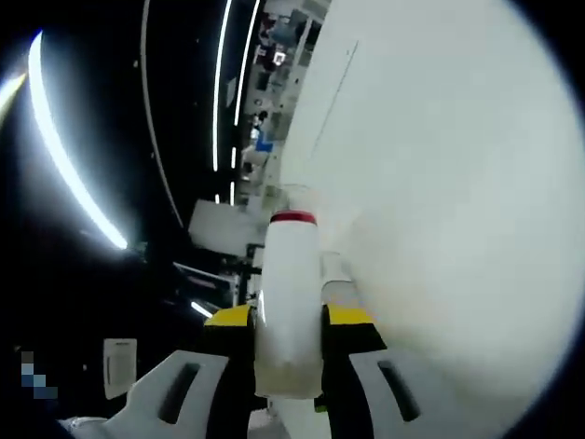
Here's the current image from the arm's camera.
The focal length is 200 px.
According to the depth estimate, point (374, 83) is 17.1 cm from the camera.
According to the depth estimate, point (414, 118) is 11.3 cm from the camera.
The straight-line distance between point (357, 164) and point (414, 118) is 9.5 cm.
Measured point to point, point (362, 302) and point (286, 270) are 9.3 cm apart.
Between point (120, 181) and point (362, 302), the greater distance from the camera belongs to point (120, 181).
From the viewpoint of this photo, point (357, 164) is 20.5 cm away.
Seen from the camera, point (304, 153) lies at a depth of 51.0 cm.
